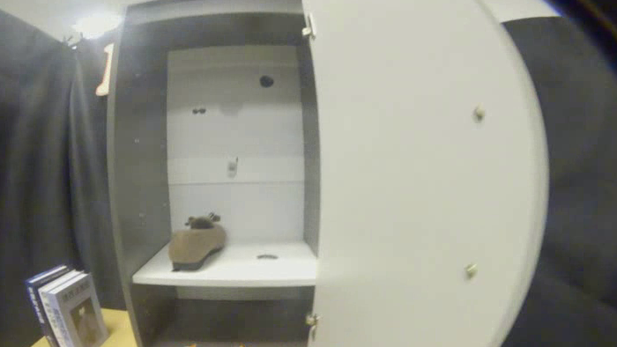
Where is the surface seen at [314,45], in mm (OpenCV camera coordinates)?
(23, -249, 444)

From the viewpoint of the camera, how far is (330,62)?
1.255ft

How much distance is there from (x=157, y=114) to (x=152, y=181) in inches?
7.65

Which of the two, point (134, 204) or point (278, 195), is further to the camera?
point (278, 195)

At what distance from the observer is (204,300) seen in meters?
0.668

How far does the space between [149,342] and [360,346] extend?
1.494 feet

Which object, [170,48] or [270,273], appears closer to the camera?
[270,273]

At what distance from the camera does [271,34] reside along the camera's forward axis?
2.177ft

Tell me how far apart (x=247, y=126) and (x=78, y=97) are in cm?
80.2

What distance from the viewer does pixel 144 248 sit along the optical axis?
0.485m

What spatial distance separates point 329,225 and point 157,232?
1.324 ft

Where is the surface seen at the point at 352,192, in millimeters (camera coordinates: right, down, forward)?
(52, 24, 338)

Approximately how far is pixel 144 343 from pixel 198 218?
13.03 inches

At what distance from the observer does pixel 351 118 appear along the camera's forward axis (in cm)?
33.4

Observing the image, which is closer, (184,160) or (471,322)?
(471,322)

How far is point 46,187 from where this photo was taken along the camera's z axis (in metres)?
0.726

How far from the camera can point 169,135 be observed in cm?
69.1

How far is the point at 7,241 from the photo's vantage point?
0.503m

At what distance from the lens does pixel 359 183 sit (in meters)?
0.317

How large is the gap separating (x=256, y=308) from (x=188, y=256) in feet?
1.032

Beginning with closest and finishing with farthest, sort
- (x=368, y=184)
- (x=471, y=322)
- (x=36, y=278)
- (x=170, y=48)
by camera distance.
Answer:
(x=471, y=322)
(x=368, y=184)
(x=36, y=278)
(x=170, y=48)

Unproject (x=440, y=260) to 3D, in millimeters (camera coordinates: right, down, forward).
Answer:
(94, 61, 178)

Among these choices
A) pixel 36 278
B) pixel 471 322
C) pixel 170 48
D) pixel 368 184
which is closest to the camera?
pixel 471 322
